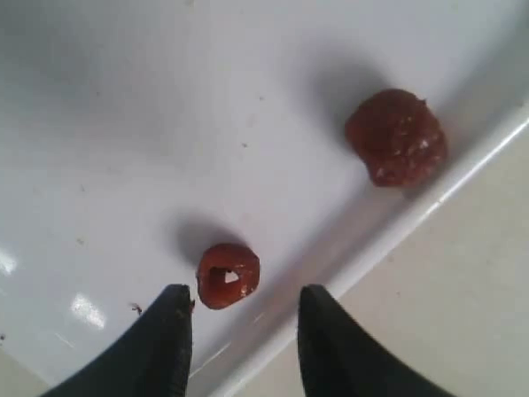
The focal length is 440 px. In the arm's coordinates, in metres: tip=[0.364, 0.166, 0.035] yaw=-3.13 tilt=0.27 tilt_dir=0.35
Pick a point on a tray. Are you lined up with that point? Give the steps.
Tray: pixel (142, 133)
Spot straight below the gripper: (271, 233)
Offset right in the image ≈ -0.050 m
Offset up in the image ≈ 0.032 m
Image right, in the arm's axes = (cos(yaw), sin(yaw)) = (cos(-3.13), sin(-3.13)) = (-1.000, -0.012)
Image up, in the arm's axes = (-sin(yaw), cos(yaw)) = (0.012, -1.000)
Move = offset right × image right + offset up × image up = -0.050 × (-1.000, -0.012) + 0.032 × (0.012, -1.000) = (0.050, -0.031) m
New position = tip + move = (0.364, 0.166) + (0.050, -0.031) = (0.414, 0.135) m
Length of the move = √(0.050² + (-0.031)²) = 0.059 m
Lined up (within 0.02 m)? 0.059 ≥ 0.02, so no
